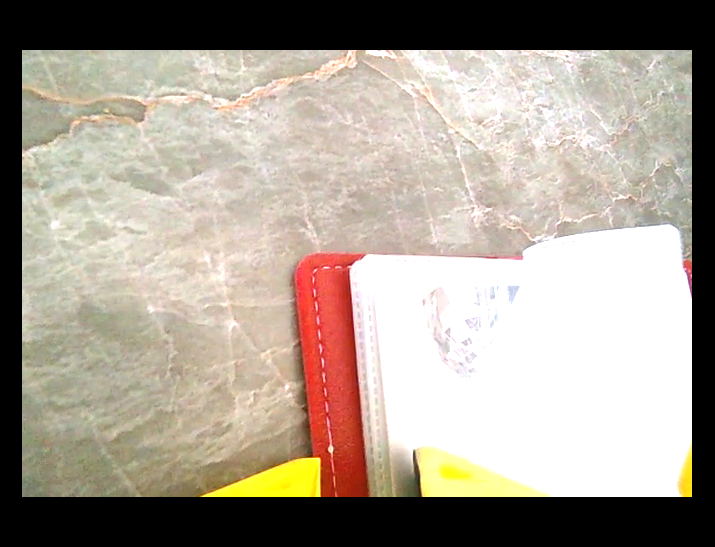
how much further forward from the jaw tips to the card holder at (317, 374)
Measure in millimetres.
10
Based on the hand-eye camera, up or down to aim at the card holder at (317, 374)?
up
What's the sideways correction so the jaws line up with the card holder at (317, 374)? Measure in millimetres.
left 12
